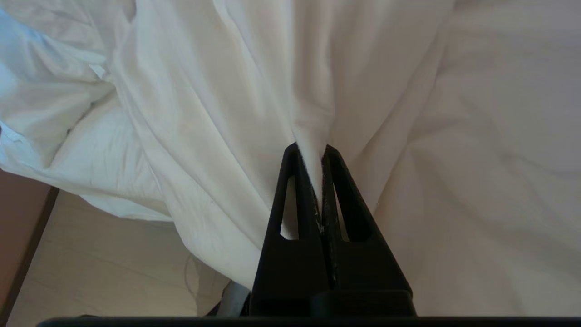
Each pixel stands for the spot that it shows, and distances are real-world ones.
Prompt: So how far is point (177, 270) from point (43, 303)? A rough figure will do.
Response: roughly 36 inches

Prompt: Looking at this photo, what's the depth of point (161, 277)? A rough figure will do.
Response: roughly 48 inches

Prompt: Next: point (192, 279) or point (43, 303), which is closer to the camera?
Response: point (192, 279)

